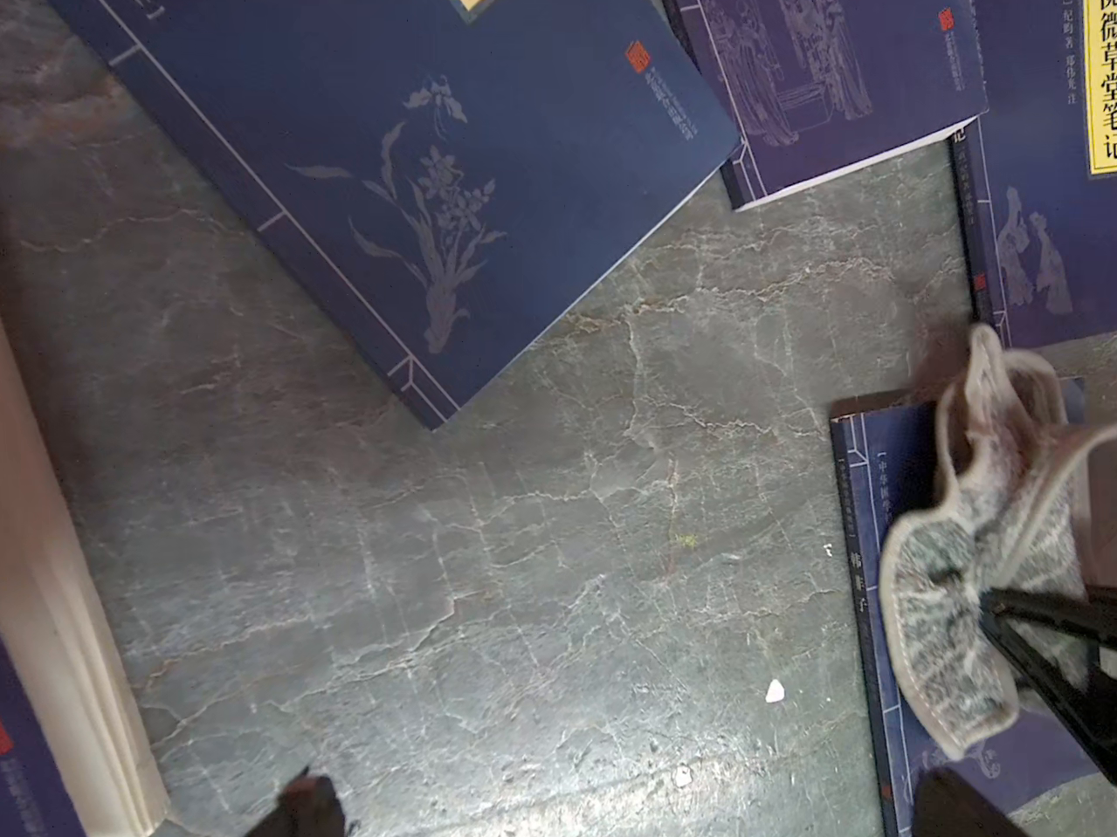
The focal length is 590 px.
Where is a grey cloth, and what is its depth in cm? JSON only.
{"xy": [994, 531], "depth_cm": 23.6}
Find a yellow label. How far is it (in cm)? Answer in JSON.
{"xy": [1116, 117], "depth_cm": 30.4}
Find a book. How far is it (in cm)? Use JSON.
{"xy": [452, 120], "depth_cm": 17.8}
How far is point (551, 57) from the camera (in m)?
0.179
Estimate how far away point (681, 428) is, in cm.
22.6
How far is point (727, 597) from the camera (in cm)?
23.1
